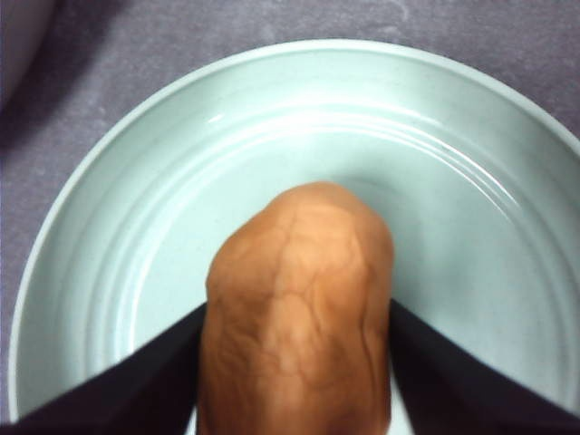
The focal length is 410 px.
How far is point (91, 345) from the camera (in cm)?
15.2
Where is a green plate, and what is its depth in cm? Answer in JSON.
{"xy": [469, 171], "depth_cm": 13.9}
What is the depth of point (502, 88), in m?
0.123
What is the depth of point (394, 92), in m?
0.138
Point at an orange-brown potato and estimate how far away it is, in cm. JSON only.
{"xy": [293, 362], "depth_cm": 8.1}
